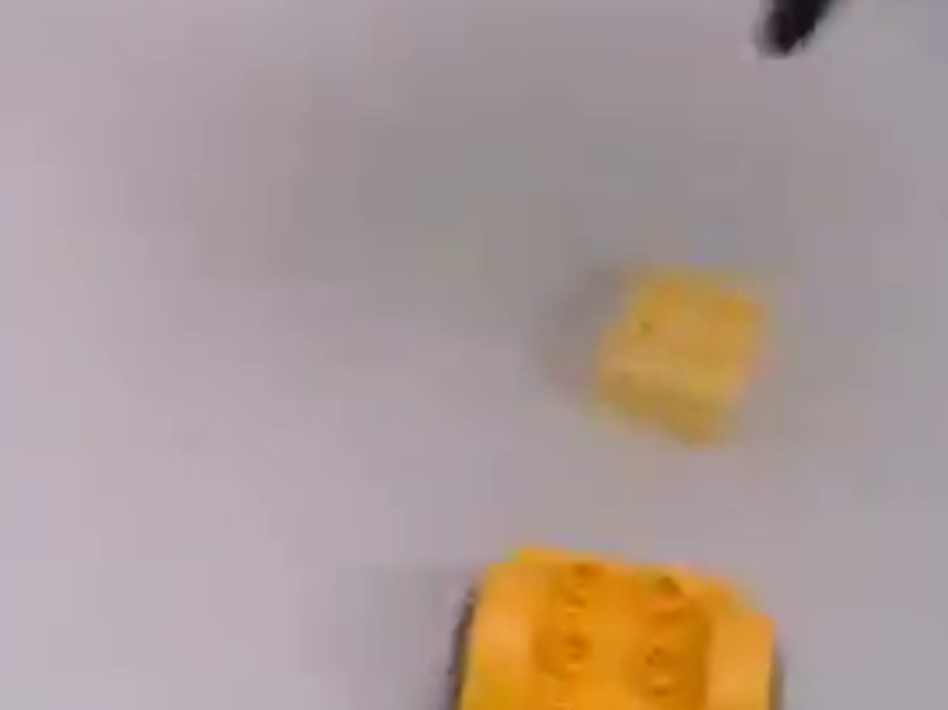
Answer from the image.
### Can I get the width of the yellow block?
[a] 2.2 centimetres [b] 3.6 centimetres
[b]

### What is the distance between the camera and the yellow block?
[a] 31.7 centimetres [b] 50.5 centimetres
[a]

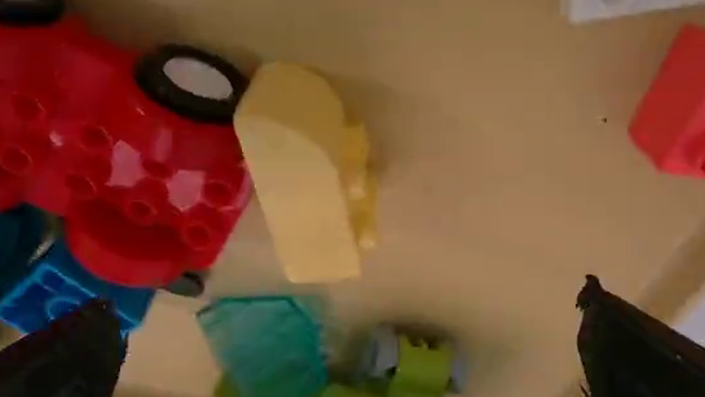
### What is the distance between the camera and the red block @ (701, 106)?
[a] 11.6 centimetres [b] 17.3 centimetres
[a]

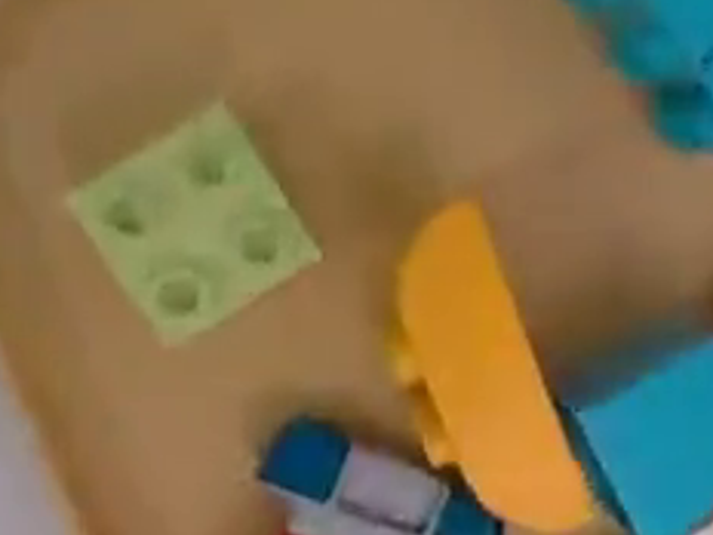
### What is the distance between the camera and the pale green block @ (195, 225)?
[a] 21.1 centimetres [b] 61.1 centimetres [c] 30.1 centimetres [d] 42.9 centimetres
[a]

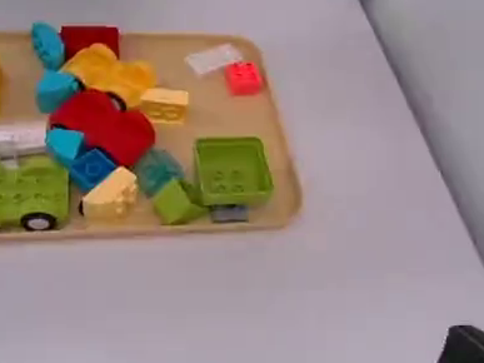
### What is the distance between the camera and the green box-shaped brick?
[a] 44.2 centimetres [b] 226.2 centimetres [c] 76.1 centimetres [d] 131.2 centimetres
[a]

